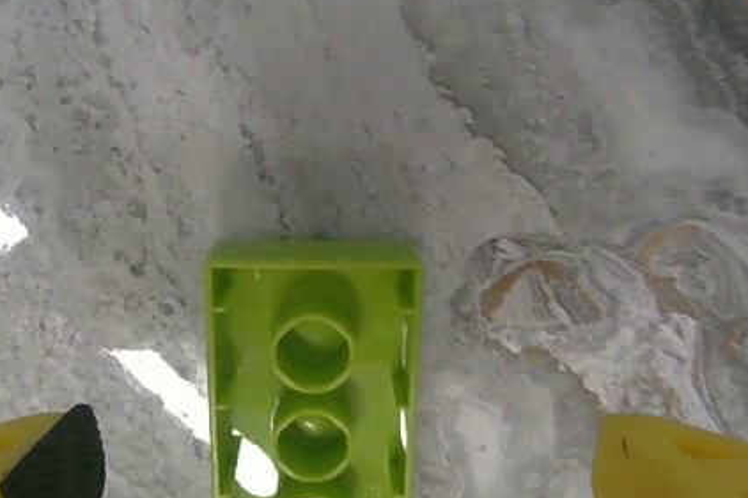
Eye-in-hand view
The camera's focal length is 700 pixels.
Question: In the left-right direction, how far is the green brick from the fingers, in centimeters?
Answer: 0.4 left

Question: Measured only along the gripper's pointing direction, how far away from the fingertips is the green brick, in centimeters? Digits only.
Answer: 1.8

